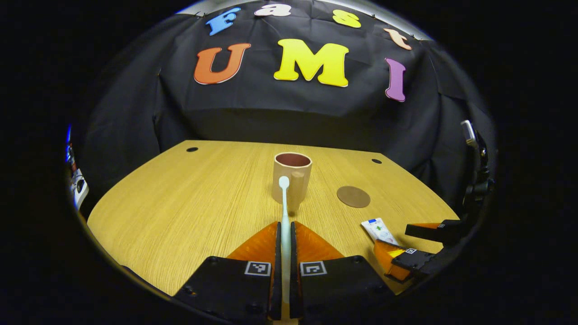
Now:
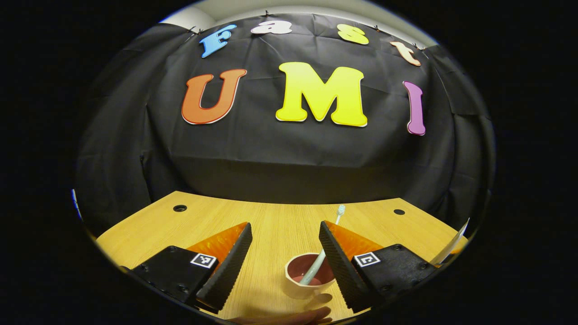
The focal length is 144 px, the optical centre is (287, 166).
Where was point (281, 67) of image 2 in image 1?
[279, 42]
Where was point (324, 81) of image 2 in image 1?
[314, 53]
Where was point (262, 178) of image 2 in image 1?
[260, 123]
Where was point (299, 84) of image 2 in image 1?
[293, 54]
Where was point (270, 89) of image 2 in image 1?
[269, 58]
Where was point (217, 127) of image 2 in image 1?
[225, 85]
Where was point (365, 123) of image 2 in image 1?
[346, 85]
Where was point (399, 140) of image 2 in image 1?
[377, 101]
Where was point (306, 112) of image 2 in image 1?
[298, 73]
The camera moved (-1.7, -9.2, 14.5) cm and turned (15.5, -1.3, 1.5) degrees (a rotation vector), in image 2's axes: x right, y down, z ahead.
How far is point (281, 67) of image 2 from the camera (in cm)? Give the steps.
In image 1: (279, 42)
Lens distortion: too large to triangulate
Depth by eye ≈ 44.1 cm
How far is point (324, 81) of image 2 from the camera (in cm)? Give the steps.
In image 1: (314, 53)
Lens distortion: too large to triangulate
Depth by eye ≈ 45.2 cm
